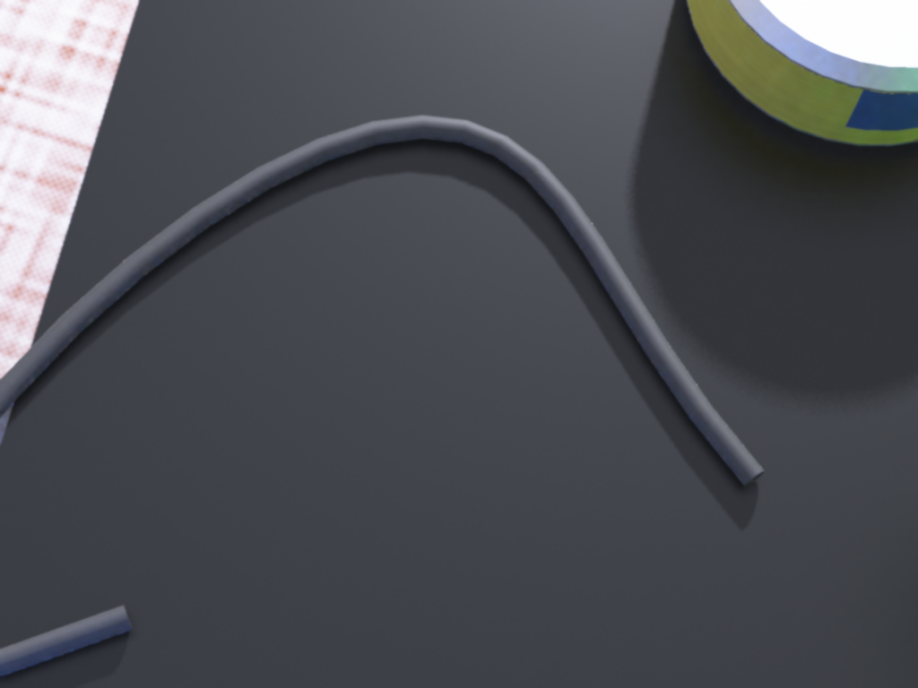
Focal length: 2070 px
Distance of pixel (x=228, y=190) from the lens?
0.474 m
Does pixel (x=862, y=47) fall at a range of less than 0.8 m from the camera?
Yes
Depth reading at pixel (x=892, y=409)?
0.468 m
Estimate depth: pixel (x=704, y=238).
0.481 m
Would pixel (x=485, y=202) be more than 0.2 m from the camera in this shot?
Yes
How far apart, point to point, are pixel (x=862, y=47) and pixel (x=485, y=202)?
0.092 m
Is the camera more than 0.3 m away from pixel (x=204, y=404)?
Yes
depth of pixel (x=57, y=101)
0.488 m
